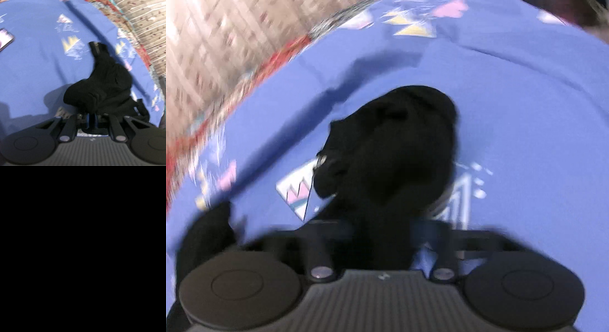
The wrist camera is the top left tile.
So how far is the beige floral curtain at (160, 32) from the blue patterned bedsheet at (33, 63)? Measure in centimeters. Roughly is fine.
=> Close to 144 centimeters.
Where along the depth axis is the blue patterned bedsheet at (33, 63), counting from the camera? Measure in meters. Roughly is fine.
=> About 0.20 meters from the camera.
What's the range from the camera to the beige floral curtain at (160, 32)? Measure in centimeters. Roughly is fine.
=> Looks like 82 centimeters.
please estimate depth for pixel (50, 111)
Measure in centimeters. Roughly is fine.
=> Somewhere near 20 centimeters.
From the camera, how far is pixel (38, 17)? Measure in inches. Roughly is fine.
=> It's about 10 inches away.
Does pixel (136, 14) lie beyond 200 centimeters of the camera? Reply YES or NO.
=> NO
